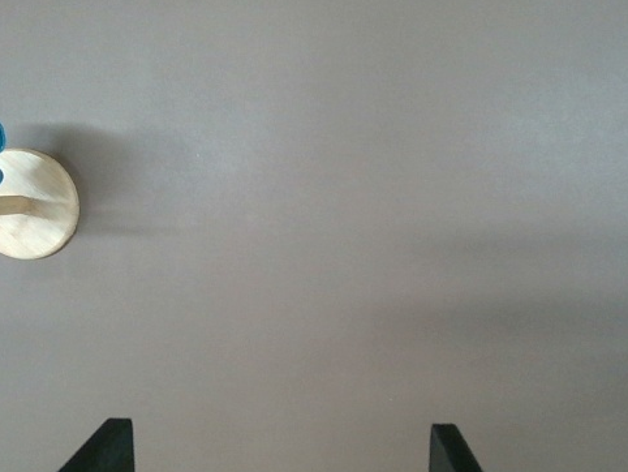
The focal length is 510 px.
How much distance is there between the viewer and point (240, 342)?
618 millimetres

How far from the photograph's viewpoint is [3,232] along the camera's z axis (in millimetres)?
600

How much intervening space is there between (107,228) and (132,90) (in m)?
0.165

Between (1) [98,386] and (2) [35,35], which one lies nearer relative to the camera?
(2) [35,35]

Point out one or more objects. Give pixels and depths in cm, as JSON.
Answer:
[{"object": "table", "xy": [278, 468], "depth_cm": 63.3}]

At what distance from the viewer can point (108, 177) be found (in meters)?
0.603

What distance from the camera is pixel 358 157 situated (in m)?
0.594

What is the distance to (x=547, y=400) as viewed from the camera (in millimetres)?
616

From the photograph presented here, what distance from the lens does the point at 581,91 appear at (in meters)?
0.581

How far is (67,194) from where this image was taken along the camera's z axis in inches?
23.40

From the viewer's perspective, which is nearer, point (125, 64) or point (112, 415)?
point (125, 64)

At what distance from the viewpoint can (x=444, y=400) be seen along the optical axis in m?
0.619

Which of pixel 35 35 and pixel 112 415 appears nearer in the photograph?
pixel 35 35

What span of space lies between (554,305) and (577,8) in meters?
0.340

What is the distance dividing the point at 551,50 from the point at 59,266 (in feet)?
2.075

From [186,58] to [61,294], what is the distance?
32.3 centimetres

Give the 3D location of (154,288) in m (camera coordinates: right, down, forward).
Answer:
(-0.195, 0.065, 0.615)

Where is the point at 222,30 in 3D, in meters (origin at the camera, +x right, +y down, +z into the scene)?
(-0.105, -0.233, 0.584)
